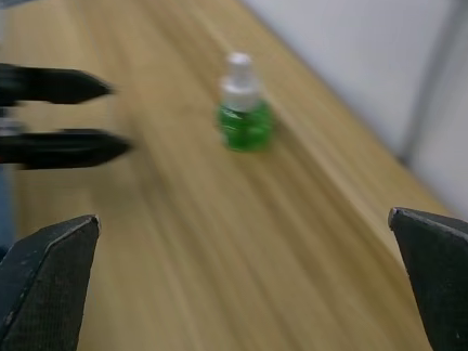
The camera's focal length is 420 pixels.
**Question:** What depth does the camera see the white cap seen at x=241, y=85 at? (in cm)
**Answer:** 31.3 cm.

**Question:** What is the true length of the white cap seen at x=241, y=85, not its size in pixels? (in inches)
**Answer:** 1.7 in.

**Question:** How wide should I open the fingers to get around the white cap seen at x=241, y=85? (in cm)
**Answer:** 2.7 cm.

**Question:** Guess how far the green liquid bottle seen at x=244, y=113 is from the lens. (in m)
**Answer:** 0.323 m.

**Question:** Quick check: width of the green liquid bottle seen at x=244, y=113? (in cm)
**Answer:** 3.3 cm.

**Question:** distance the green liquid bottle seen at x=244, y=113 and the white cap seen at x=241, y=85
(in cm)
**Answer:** 2.2 cm.

